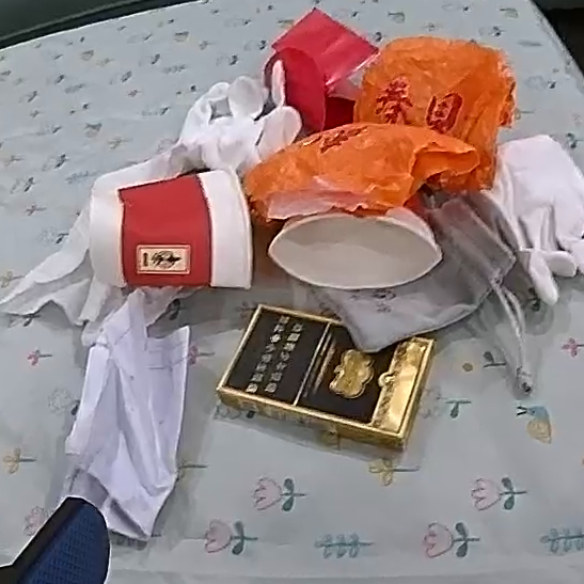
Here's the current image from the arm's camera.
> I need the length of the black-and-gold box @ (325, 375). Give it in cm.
That's around 9.4 cm.
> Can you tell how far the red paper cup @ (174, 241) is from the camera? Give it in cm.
About 32.7 cm.
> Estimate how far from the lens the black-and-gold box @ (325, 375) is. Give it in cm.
It's about 30.7 cm away.
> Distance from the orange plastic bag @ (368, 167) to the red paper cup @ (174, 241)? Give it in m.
That's roughly 0.107 m.
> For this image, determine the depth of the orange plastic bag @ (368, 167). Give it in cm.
That's 30.4 cm.
